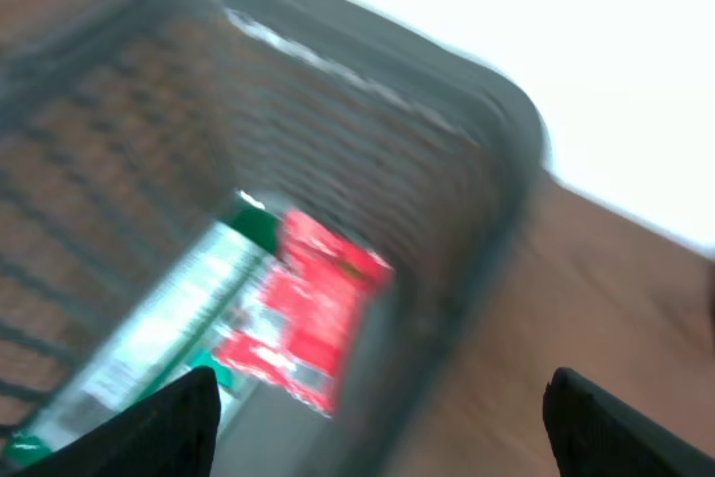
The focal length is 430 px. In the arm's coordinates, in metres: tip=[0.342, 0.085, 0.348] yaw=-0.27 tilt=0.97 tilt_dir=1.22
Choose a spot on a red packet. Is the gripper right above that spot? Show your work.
Red packet: pixel (289, 346)
Where the gripper would land: (334, 455)
Error right in the image ≈ -0.047 m
Error up in the image ≈ 0.092 m
Image right, in the arm's axes = (cos(yaw), sin(yaw)) = (cos(-0.27), sin(-0.27)) = (0.964, -0.267)
Image up, in the arm's axes = (-sin(yaw), cos(yaw)) = (0.267, 0.964)
Move = error right · image right + error up · image up = -0.047 · (0.964, -0.267) + 0.092 · (0.267, 0.964) = (-0.021, 0.101) m
New position = tip + move = (0.342, 0.085) + (-0.021, 0.101) = (0.321, 0.186) m
Distance to move = √((-0.021)² + 0.101²) = 0.103 m
Lined up (within 0.02 m)? 0.103 ≥ 0.02, so no
